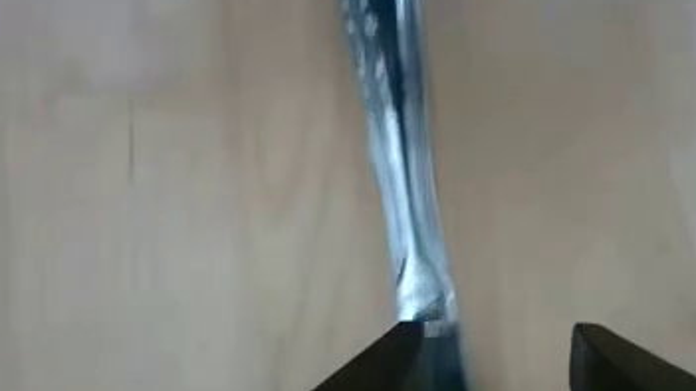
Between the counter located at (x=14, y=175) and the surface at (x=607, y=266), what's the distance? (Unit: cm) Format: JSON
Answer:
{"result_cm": 13}
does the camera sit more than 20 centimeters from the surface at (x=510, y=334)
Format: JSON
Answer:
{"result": false}
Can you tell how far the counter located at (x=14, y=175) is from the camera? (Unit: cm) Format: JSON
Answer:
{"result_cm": 15}
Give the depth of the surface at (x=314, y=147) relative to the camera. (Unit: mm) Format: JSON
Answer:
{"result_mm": 141}
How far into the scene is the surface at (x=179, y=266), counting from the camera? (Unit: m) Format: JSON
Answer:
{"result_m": 0.13}
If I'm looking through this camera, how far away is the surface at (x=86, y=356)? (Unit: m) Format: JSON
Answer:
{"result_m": 0.13}
